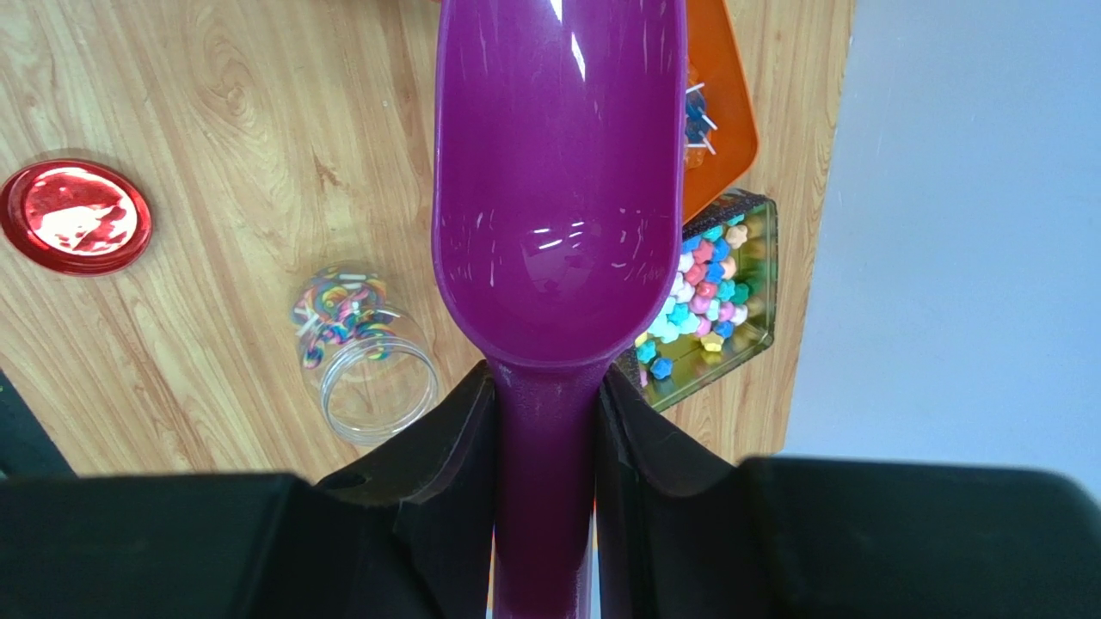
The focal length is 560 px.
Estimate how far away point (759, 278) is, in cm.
57.8
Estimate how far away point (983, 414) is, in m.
0.528
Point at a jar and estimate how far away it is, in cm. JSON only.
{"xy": [368, 370], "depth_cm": 31.3}
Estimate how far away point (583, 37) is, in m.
0.106
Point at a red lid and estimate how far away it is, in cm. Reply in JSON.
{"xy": [74, 216], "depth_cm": 30.0}
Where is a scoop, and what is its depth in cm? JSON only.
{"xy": [560, 70], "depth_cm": 10.7}
